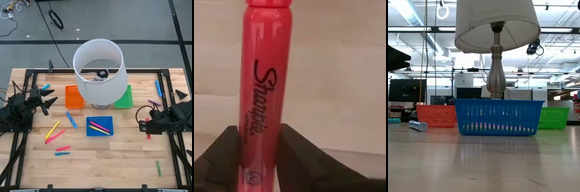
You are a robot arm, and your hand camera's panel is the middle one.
Question: depth of the surface at (362, 159)
Use centimeters. A rough figure will do.
Answer: 23 cm.

Question: What is the depth value of the red marker at (266, 86)? Use centimeters. A rough figure will do.
Answer: 8 cm.

Question: Distance of the surface at (269, 3) from the lens? Use centimeters. A rough figure will do.
Answer: 8 cm.

Question: Of the surface at (313, 105) and the surface at (381, 0), is the latter farther from the camera?
Answer: No.

Question: quick q: the surface at (266, 138) farther from cam than the surface at (370, 53)?
Answer: No.

